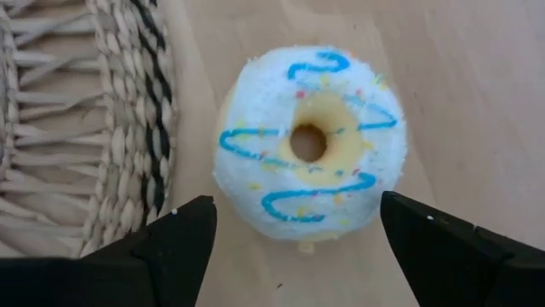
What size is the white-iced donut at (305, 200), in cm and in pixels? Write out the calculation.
Actual size ≈ 7.4 cm
Edges: (307, 240), (313, 46)
Size in the image = √((313 - 307)² + (240 - 46)²) = 194 px
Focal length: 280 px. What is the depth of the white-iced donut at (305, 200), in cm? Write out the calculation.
Distance = focal length · actual size / size in the image = 280 · 7.4 / 194 = 10.7 cm
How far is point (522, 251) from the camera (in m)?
0.06
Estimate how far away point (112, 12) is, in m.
0.12
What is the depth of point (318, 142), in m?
0.13
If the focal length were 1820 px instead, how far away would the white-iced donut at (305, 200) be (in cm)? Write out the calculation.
Distance = focal length · actual size / size in the image = 1820 · 7.4 / 194 = 69.4 cm
